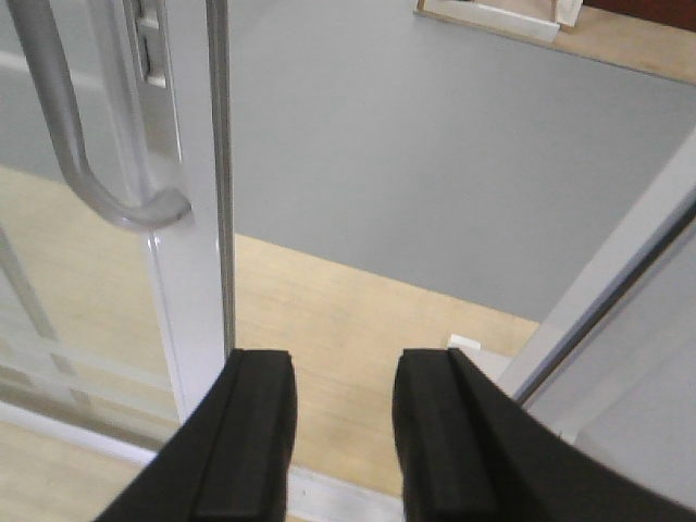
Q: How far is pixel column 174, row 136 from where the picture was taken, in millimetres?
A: 377 millimetres
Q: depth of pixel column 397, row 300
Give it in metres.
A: 1.294 metres
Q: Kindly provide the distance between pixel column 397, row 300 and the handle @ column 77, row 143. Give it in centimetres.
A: 100.5 centimetres
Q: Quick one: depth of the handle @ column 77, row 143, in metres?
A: 0.352 metres
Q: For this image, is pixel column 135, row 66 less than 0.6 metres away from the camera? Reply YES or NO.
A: YES
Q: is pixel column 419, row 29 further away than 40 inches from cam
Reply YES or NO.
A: YES
